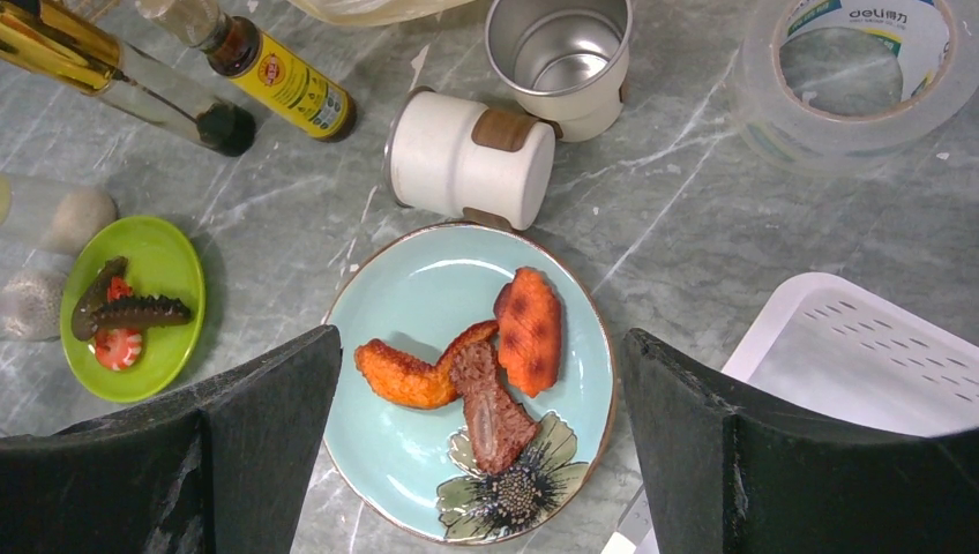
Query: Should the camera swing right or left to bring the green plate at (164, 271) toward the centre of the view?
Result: left
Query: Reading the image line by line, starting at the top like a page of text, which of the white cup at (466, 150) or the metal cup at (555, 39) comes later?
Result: the white cup
